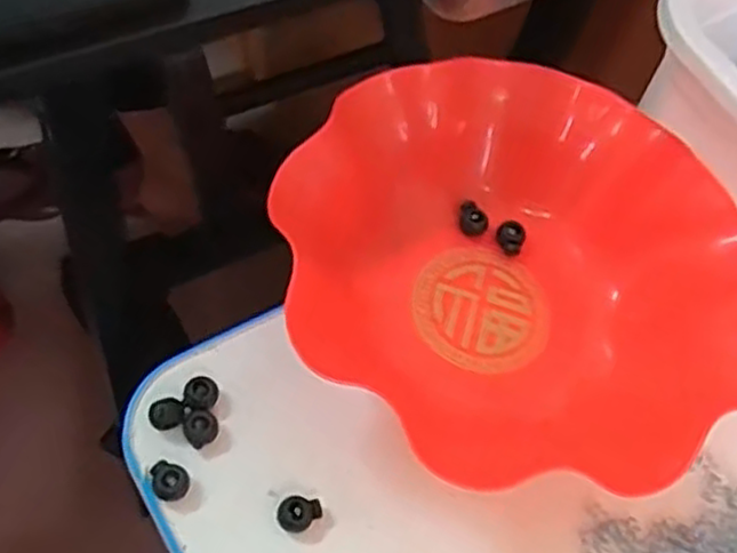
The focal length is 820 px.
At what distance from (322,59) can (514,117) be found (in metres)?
0.190

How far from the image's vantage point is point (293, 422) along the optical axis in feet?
1.253

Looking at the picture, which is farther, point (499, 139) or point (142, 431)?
point (499, 139)

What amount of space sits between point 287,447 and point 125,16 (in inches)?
8.08

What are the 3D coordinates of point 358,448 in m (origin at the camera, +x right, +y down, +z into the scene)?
(-0.005, 0.079, 0.376)

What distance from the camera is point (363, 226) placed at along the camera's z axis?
421mm

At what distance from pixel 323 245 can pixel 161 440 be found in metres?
0.119

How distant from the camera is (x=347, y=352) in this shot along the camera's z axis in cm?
36.4

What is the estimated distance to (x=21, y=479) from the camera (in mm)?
965

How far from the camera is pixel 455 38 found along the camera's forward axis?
60.4 cm

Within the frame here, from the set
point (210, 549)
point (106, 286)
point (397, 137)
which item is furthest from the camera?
point (106, 286)

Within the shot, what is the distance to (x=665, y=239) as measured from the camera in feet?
1.388

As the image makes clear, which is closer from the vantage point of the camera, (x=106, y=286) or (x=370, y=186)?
(x=370, y=186)

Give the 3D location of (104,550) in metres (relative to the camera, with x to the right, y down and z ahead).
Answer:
(-0.306, 0.317, 0.937)

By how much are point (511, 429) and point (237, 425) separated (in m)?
0.129

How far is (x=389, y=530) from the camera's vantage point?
360mm

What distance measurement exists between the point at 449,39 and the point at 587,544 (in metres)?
0.377

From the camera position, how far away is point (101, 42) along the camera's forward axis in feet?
1.161

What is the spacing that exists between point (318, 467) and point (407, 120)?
0.600ft

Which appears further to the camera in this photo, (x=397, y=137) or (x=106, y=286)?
(x=106, y=286)

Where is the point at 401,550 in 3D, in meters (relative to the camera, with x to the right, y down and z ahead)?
(0.015, 0.120, 0.357)

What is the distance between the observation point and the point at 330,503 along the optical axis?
1.194 feet

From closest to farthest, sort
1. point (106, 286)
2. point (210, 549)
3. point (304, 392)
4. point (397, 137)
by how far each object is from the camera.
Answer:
point (210, 549), point (304, 392), point (397, 137), point (106, 286)
